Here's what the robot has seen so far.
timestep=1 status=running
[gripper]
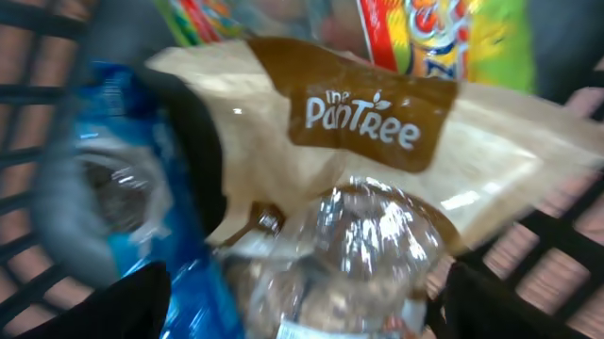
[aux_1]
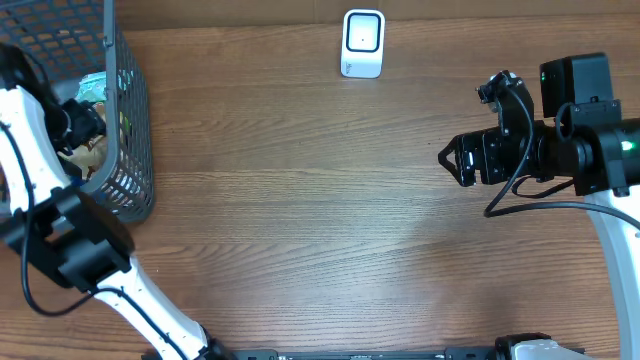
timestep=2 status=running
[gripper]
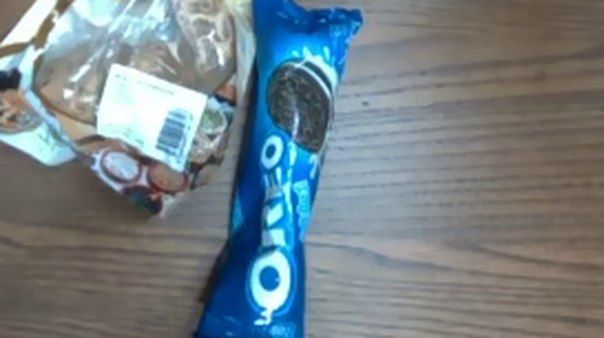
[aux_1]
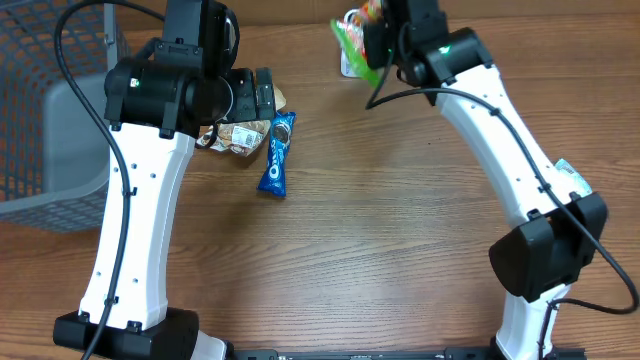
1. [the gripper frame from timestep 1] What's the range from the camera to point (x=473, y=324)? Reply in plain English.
About 7.5 centimetres from the camera.
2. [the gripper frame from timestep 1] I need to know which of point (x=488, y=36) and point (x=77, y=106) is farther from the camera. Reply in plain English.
Point (x=77, y=106), it's more distant.
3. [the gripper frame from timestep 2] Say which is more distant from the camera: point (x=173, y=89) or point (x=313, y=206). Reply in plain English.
Point (x=313, y=206) is more distant.
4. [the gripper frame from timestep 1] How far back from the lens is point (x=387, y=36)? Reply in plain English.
Close to 13.0 centimetres.
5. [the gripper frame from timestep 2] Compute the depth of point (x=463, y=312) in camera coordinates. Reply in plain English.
Somewhere near 41.1 centimetres.
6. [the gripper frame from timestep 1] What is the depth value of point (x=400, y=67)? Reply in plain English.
13.5 centimetres from the camera.
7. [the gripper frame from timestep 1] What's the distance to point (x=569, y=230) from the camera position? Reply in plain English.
12.9 centimetres.
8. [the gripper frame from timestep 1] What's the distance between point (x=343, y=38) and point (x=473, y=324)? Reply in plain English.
Straight line: 12.0 centimetres.
